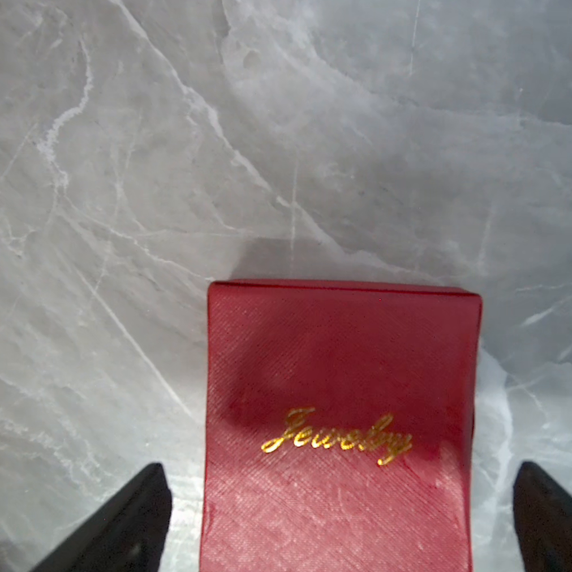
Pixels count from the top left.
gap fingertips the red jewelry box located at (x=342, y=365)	3.1 centimetres
